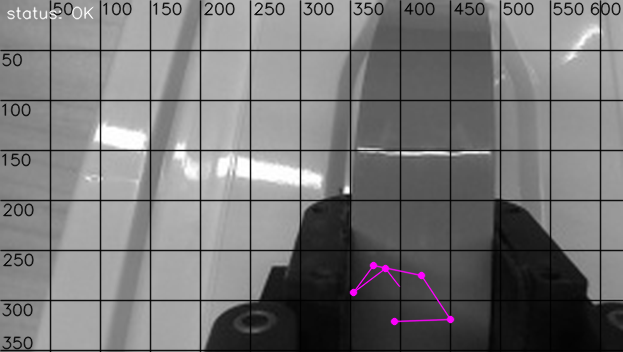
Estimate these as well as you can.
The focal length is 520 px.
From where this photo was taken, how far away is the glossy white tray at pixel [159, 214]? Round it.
6in
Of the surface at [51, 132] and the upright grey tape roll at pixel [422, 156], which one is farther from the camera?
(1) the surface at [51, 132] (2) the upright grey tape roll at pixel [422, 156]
(1)
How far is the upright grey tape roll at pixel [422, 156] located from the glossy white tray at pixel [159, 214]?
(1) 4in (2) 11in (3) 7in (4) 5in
(1)
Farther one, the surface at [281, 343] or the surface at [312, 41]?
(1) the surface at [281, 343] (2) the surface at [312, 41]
(2)
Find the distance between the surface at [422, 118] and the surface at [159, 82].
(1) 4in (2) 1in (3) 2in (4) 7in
(1)
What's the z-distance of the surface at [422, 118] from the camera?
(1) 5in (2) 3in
(2)
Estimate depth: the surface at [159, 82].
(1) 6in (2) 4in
(1)
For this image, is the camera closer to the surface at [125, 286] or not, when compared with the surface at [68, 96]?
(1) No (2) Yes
(2)
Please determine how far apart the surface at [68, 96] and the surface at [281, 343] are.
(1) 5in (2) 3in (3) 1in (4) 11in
(1)
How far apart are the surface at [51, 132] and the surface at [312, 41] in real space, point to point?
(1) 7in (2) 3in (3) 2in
(2)
